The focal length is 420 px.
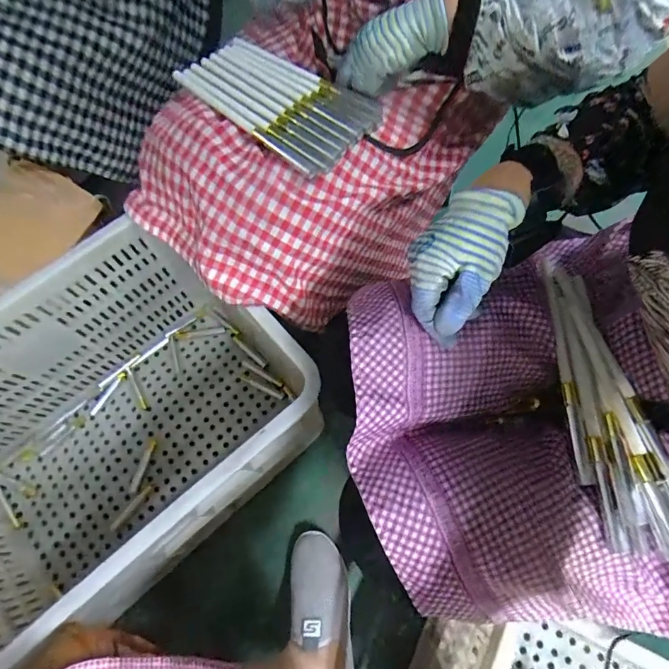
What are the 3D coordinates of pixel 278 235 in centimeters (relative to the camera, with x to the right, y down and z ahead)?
(-6.3, -11.1, 46.6)

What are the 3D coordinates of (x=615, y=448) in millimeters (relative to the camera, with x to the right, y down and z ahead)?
(232, 94, 344)

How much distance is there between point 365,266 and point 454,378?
0.264m

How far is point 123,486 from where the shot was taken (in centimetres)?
70.2

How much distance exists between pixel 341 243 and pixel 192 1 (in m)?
0.612

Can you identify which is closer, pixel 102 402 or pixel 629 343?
pixel 629 343

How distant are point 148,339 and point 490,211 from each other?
64.8cm

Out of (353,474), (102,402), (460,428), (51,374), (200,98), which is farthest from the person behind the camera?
(102,402)

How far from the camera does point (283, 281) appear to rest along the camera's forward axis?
0.500 meters

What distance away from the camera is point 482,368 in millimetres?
372

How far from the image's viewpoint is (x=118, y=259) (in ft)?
1.934

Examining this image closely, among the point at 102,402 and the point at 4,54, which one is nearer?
the point at 4,54

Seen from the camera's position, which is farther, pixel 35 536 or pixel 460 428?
pixel 35 536

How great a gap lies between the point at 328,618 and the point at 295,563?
87 mm

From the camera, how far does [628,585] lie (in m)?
0.334

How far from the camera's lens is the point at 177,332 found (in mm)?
796

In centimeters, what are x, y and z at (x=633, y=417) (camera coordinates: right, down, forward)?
(24.6, 6.9, 34.4)

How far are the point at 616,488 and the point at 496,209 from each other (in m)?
0.246

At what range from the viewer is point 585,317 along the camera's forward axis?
38.2 centimetres

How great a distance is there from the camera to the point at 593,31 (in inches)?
16.18

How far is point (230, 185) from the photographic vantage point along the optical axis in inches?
17.69

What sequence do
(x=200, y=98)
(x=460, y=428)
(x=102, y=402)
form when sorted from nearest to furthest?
(x=460, y=428), (x=200, y=98), (x=102, y=402)

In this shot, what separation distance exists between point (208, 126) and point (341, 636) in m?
0.690
